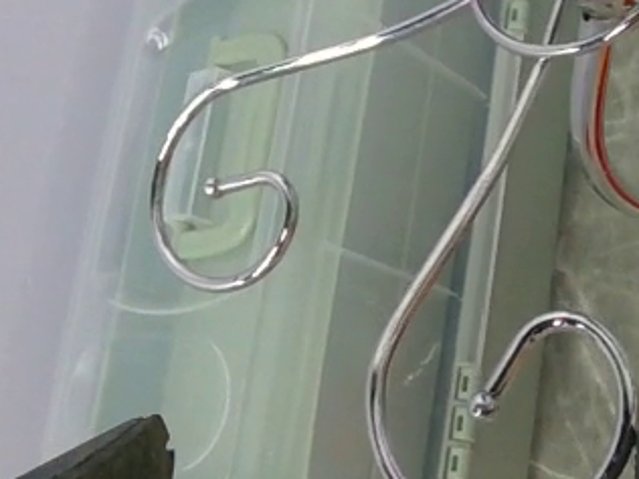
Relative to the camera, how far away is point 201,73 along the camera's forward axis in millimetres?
475

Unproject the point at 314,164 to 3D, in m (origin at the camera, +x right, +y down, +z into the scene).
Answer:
(-0.001, -0.033, 0.406)

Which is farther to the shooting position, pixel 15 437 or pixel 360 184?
pixel 15 437

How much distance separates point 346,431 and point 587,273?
0.692ft

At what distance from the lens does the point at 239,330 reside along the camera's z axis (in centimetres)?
40.2

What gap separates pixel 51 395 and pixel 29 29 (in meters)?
0.205

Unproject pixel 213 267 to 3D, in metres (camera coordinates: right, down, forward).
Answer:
(-0.049, 0.014, 0.428)

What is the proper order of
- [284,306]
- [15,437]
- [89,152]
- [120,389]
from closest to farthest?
[284,306], [120,389], [15,437], [89,152]

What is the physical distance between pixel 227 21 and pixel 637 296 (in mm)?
274

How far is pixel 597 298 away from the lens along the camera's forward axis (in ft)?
1.679

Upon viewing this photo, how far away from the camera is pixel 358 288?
1.328 ft

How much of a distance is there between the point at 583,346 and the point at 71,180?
317 mm

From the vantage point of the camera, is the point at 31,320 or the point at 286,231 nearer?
the point at 286,231

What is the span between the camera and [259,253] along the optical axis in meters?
0.409

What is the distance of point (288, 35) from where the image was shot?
0.440 metres

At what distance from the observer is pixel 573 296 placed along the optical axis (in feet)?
1.718

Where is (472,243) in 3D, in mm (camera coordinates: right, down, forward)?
(80, 2, 450)

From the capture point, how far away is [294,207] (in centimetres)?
40.5

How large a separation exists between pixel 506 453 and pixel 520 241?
120mm

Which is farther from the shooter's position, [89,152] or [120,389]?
[89,152]

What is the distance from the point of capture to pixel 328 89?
415mm

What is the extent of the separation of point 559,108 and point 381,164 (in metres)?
0.170

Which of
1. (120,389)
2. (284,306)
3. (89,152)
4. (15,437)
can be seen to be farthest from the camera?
(89,152)
